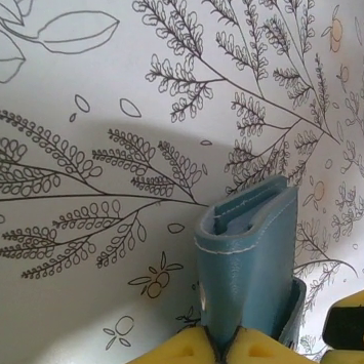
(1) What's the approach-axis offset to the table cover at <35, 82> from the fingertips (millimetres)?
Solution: 16 mm
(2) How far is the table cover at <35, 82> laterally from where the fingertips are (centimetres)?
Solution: left: 3.9 cm
